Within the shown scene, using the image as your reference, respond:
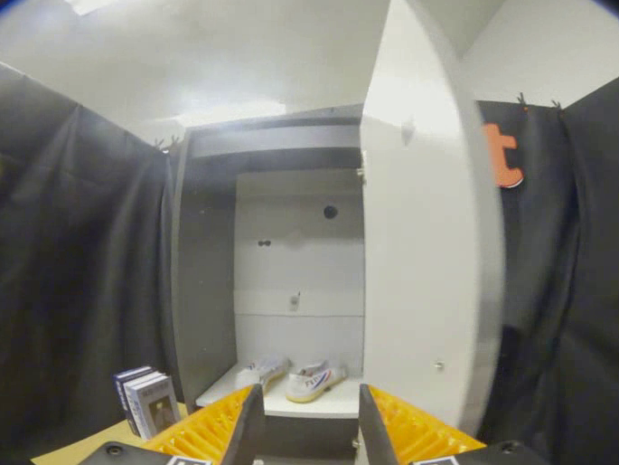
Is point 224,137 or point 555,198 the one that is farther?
point 555,198

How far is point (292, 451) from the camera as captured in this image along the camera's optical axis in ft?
1.656

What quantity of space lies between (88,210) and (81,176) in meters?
0.145

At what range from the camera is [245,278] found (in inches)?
31.06

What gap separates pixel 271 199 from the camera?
839 millimetres

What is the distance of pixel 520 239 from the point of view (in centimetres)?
79.0

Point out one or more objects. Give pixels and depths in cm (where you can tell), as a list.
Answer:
- door [426, 232]
- open shoe cabinet [268, 251]: 80.2 cm

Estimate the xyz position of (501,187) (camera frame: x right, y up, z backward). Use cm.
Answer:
(63.0, 19.4, -82.8)

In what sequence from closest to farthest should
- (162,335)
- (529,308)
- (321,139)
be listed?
(321,139) < (529,308) < (162,335)

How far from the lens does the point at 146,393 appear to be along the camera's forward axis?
2.053ft

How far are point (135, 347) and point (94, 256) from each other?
0.427 m

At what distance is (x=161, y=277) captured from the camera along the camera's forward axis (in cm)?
106.1

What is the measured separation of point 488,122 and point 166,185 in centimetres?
131.1

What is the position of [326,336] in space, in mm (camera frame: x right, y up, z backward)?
(44, -314, -736)

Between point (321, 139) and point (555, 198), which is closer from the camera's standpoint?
point (321, 139)

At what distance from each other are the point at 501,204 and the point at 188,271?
930mm

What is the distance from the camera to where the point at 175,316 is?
0.482 meters

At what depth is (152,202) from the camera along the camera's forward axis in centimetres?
113.6
